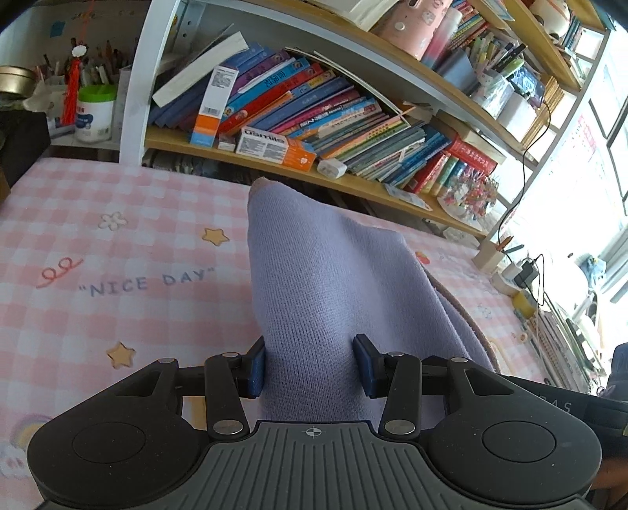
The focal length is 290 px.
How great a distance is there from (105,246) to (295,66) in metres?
0.423

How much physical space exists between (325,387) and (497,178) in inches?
35.37

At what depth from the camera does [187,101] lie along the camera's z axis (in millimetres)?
416

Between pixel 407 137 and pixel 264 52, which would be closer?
pixel 264 52

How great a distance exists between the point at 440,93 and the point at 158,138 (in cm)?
60.5

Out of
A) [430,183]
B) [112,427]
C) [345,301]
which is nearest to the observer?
[112,427]

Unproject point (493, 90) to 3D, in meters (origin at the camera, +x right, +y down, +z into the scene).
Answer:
(0.360, -0.364, 0.427)

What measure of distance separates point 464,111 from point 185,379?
78.5 cm

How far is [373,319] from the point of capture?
0.540ft

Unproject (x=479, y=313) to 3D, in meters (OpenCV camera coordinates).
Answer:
(0.323, 0.085, 0.509)

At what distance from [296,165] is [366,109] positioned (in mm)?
198

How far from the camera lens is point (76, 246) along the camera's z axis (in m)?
0.250

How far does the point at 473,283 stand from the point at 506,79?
18.27 inches

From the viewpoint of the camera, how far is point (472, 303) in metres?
0.525

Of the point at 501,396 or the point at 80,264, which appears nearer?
the point at 501,396

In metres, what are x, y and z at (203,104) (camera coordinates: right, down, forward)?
(-0.179, -0.266, 0.390)

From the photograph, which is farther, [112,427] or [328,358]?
[328,358]

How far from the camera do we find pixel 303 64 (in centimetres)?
43.0

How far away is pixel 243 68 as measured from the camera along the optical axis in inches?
16.23

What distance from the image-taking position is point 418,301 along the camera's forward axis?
0.184 metres

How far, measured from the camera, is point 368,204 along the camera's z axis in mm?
773

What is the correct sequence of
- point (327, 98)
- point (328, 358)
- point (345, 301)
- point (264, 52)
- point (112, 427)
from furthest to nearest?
point (327, 98) > point (264, 52) > point (345, 301) > point (328, 358) > point (112, 427)

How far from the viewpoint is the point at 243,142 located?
1.508 feet
